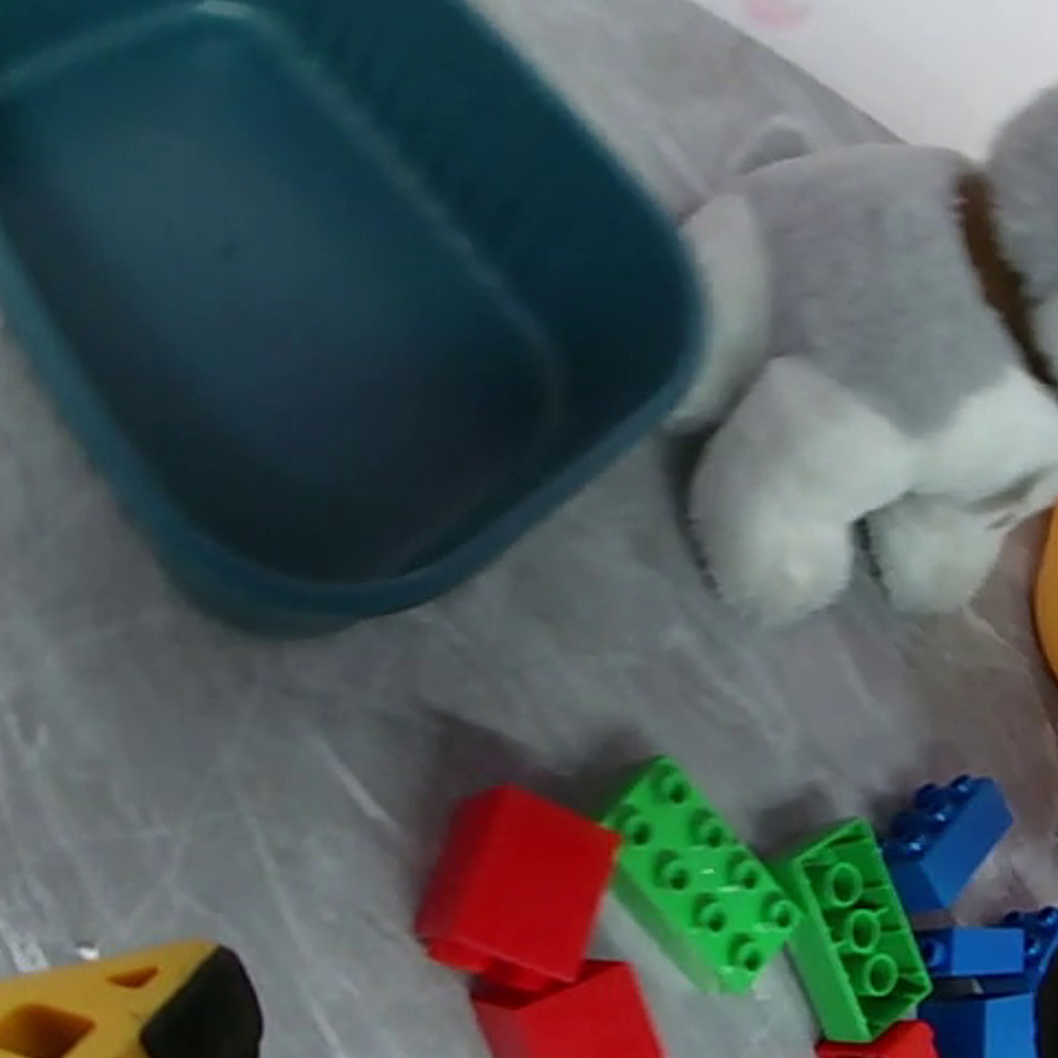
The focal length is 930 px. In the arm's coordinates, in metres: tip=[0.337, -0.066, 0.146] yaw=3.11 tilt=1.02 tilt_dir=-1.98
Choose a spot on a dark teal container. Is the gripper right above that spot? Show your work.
Dark teal container: pixel (345, 301)
Going straight down, the gripper lands at: (362, 958)
Error right in the image ≈ -0.028 m
Error up in the image ≈ 0.178 m
Image right, in the arm's axes = (cos(yaw), sin(yaw)) = (cos(3.11), sin(3.11)) = (-1.000, 0.032)
Image up, in the arm's axes = (-sin(yaw), cos(yaw)) = (-0.032, -1.000)
Move = error right × image right + error up × image up = -0.028 × (-1.000, 0.032) + 0.178 × (-0.032, -1.000) = (0.022, -0.179) m
Target = tip + move = (0.337, -0.066) + (0.022, -0.179) = (0.359, -0.245) m
Length of the move = √(0.022² + (-0.179)²) = 0.180 m
Lined up (within 0.02 m)? 0.180 ≥ 0.02, so no
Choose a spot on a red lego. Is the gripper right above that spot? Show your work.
Red lego: pixel (578, 1052)
Going straight down, the gripper lands at: (362, 958)
Error right in the image ≈ 0.044 m
Error up in the image ≈ -0.020 m
Image right, in the arm's axes = (cos(yaw), sin(yaw)) = (cos(3.11), sin(3.11)) = (-1.000, 0.032)
Image up, in the arm's axes = (-sin(yaw), cos(yaw)) = (-0.032, -1.000)
Move = error right × image right + error up × image up = 0.044 × (-1.000, 0.032) + (-0.020) × (-0.032, -1.000) = (-0.043, 0.021) m
Target = tip + move = (0.337, -0.066) + (-0.043, 0.021) = (0.294, -0.045) m
Length of the move = √((-0.043)² + 0.021²) = 0.048 m
Lined up (within 0.02 m)? 0.048 ≥ 0.02, so no
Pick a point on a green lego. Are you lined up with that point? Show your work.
Green lego: pixel (712, 905)
Going straight down, the gripper lands at: (362, 958)
Error right in the image ≈ 0.085 m
Error up in the image ≈ 0.018 m
Image right, in the arm's axes = (cos(yaw), sin(yaw)) = (cos(3.11), sin(3.11)) = (-1.000, 0.032)
Image up, in the arm's axes = (-sin(yaw), cos(yaw)) = (-0.032, -1.000)
Move = error right × image right + error up × image up = 0.085 × (-1.000, 0.032) + 0.018 × (-0.032, -1.000) = (-0.086, -0.015) m
Target = tip + move = (0.337, -0.066) + (-0.086, -0.015) = (0.251, -0.081) m
Length of the move = √((-0.086)² + (-0.015)²) = 0.087 m
Lined up (within 0.02 m)? 0.087 ≥ 0.02, so no
